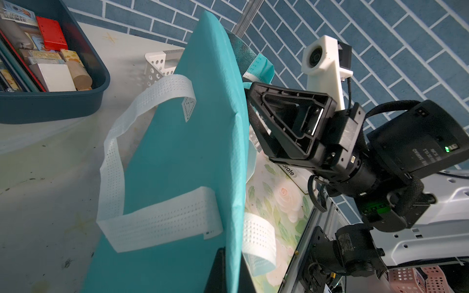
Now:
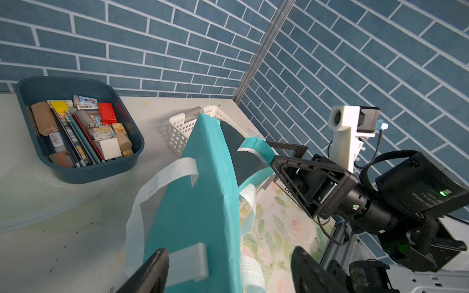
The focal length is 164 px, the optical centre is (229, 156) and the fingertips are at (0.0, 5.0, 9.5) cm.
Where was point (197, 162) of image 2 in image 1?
[193, 83]
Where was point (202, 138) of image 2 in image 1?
[205, 41]
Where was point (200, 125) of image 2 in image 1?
[203, 25]
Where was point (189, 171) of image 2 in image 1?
[182, 92]
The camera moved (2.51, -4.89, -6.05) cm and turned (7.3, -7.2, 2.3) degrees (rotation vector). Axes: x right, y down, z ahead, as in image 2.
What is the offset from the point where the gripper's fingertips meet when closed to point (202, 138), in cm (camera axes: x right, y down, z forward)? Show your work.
In image 1: (205, 41)
Lens distortion: small
Without the rotation = (205, 41) rotated by (-7.3, 7.2, -2.3) degrees = (223, 71)
Parallax in y = 71 - 138 = -67 px
Pixels from centre = 71 - 156 = -85 px
Depth = (focal length · move down - pixels from centre · move ahead) / parallax = (164 · (-4.89) - (-85) · (-6.05)) / (-67) = (-801.96 - 514.25) / (-67) = -1316.21 / (-67) = 19.6 cm
Right of the camera = (x - centre x) · depth / focal length = (202 - 229) · 19.6 / 164 = -3.2 cm
Down from the camera = (y - centre y) · depth / focal length = (138 - 156) · 19.6 / 164 = -2.2 cm
Offset = (right, down, depth) - fingertips = (-3.2, -2.2, 19.6) - (0.0, 5.0, 9.5) = (-3.2, -7.2, 10.1) cm
Between the fingers? no
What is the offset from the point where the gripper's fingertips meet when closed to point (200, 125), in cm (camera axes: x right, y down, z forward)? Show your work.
In image 1: (203, 25)
Lens distortion: small
Without the rotation = (203, 25) rotated by (-7.3, 7.2, -2.3) degrees = (221, 58)
Parallax in y = 58 - 125 = -67 px
Pixels from centre = 58 - 156 = -98 px
Depth = (focal length · move down - pixels from centre · move ahead) / parallax = (164 · (-4.89) - (-98) · (-6.05)) / (-67) = (-801.96 - 592.9) / (-67) = -1394.86 / (-67) = 20.8 cm
Right of the camera ≈ -3.7 cm
Down from the camera ≈ -3.7 cm
Offset = (right, down, depth) - fingertips = (-3.7, -3.7, 20.8) - (0.0, 5.0, 9.5) = (-3.7, -8.7, 11.3) cm
Between the fingers? no
